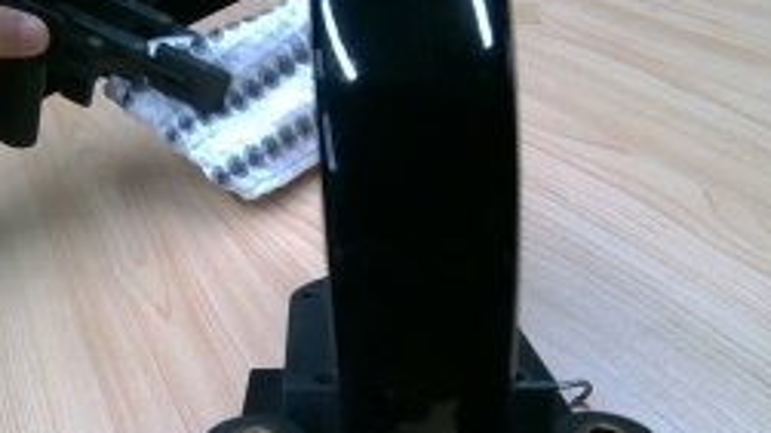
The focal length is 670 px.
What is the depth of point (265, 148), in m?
0.355
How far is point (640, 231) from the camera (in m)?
0.288
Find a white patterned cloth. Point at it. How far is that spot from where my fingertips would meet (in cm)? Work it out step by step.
Where the fingertips would meet: at (383, 321), depth: about 11.2 cm
White patterned cloth: at (247, 142), depth: about 35.3 cm
Forward = object depth - fingertip depth = 35.3 - 11.2 = 24.1 cm
Right of the fingertips: about -5.3 cm
Down from the fingertips: about -8.0 cm
Straight-line distance = sqrt(forward^2 + right^2 + down^2) = sqrt(24.1^2 + (-5.3)^2 + (-8.0)^2) = 25.9 cm
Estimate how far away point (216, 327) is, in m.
0.314
